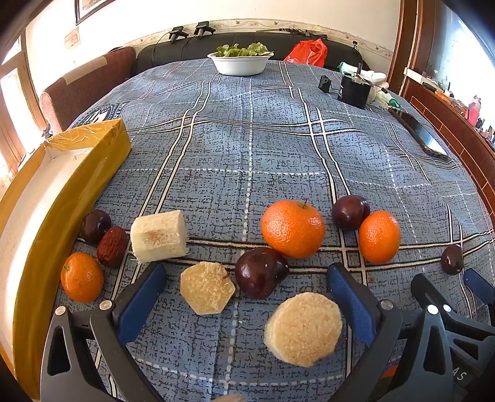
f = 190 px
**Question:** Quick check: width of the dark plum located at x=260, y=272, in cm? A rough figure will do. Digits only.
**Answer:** 3

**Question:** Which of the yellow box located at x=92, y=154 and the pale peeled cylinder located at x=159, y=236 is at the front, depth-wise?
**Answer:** pale peeled cylinder

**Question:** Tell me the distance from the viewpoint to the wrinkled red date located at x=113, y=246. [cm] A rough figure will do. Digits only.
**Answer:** 10

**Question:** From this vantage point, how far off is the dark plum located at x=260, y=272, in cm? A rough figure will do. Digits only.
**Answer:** 9

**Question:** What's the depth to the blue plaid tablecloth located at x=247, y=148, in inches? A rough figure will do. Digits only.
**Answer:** 7

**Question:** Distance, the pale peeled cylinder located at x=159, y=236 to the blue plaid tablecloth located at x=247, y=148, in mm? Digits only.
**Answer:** 119

